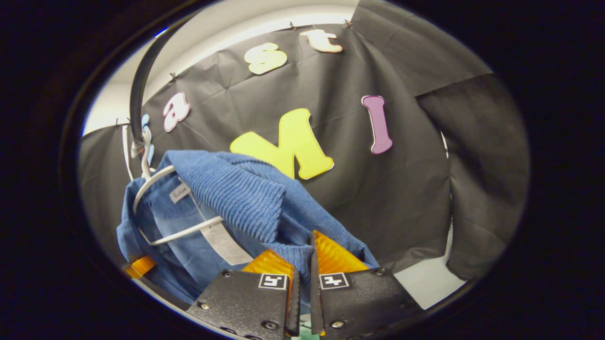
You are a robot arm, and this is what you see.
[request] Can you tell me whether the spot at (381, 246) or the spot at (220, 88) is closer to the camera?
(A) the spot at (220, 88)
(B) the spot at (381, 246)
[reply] A
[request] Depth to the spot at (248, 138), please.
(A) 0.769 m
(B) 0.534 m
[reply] B
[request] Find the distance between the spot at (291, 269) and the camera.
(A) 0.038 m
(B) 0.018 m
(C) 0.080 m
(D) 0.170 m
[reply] C
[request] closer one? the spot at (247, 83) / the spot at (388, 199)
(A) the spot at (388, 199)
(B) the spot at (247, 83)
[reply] B
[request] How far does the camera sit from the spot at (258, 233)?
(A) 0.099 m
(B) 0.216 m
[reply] A
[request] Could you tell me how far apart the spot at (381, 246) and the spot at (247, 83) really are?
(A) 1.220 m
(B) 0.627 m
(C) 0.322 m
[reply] A
